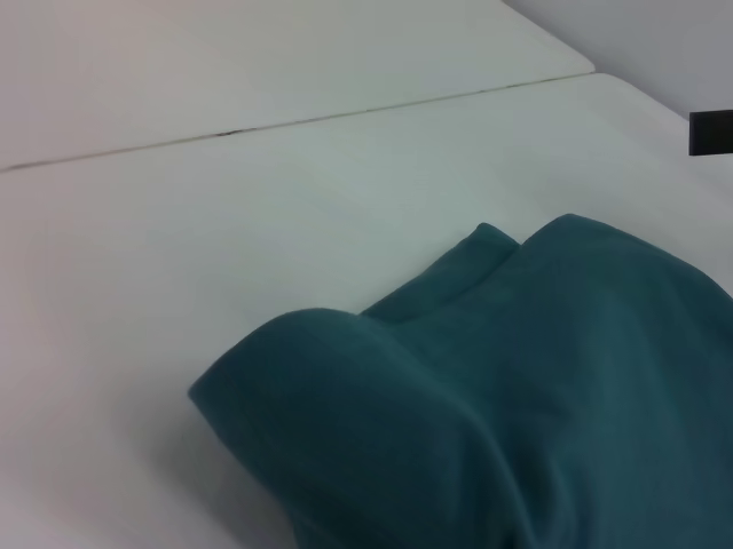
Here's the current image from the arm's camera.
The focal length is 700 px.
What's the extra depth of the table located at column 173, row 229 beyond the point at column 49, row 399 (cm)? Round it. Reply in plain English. Around 8 centimetres, I think.
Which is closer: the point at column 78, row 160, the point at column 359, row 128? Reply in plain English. The point at column 78, row 160 is the nearer one.
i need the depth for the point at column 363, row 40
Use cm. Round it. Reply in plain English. About 54 centimetres.
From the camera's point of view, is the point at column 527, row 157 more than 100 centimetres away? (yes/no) no
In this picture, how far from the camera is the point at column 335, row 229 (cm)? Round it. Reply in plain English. It's about 35 centimetres away.
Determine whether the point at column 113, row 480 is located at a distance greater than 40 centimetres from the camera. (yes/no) no
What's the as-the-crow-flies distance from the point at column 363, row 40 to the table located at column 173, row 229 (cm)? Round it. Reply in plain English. approx 30 centimetres
